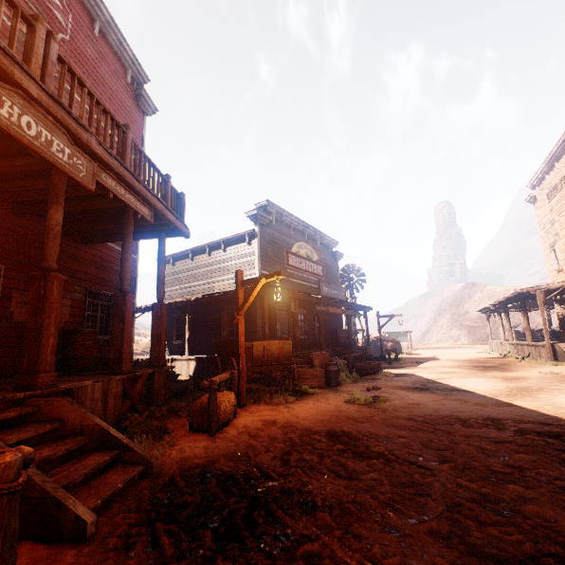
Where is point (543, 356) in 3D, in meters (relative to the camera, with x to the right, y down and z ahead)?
(12.89, 3.68, 15.06)

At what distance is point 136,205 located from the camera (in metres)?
6.18

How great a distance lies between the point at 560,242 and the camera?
20.6m

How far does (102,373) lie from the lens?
21.4 feet

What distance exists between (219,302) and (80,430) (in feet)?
41.6

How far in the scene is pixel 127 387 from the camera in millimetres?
6127

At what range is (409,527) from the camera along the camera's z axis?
2444 millimetres

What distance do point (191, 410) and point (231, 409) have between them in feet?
2.90

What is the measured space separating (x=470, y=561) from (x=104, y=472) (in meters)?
3.60

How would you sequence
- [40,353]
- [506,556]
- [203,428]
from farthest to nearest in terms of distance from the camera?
1. [203,428]
2. [40,353]
3. [506,556]

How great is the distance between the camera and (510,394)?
7.62 meters

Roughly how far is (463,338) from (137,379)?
59.8 metres

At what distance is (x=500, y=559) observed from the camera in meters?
2.05

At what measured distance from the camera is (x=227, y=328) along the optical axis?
13390mm

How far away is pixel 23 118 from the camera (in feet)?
11.9

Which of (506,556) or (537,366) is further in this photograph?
(537,366)

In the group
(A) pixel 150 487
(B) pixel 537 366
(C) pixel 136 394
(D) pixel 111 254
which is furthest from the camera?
(B) pixel 537 366

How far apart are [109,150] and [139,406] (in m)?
5.19

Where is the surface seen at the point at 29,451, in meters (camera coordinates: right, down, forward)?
(-1.59, 1.06, 1.89)

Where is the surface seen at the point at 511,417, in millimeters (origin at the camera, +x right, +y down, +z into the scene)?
(4123, 2437, 5489)

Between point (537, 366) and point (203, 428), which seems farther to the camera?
point (537, 366)

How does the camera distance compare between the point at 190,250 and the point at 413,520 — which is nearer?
the point at 413,520

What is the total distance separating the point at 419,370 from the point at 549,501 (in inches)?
481
